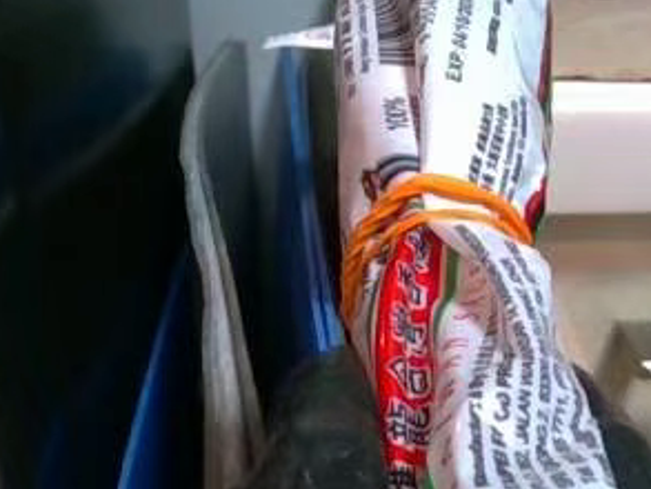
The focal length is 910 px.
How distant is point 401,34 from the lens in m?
0.131

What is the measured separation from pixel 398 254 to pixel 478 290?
0.012 meters

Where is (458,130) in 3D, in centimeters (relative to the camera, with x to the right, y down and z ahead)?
(1.6, -1.4, 11.2)

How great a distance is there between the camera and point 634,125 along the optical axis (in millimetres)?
288

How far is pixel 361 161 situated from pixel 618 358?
0.789ft

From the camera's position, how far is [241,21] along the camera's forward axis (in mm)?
847

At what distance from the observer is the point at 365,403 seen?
0.082 m

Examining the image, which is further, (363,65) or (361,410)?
(363,65)

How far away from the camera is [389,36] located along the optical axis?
13.2 centimetres

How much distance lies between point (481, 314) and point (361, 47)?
2.41 inches

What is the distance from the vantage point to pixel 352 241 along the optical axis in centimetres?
10.7

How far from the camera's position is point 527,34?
134 mm

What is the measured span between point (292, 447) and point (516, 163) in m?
0.055

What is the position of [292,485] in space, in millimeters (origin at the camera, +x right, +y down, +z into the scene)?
(-3, 18, 68)

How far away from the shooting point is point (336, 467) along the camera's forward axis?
0.070 meters

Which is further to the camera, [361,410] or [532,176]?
[532,176]

